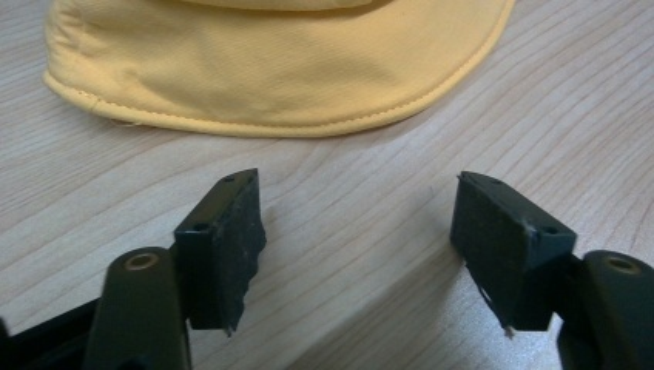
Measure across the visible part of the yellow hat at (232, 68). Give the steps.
Physical size ≈ 14.5 cm
Edge pixels: (48, 68), (471, 68)
Size in the image = 471 − 48 = 423 px
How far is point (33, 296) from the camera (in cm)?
9.8
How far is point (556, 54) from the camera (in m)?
0.138
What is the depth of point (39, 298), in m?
0.098
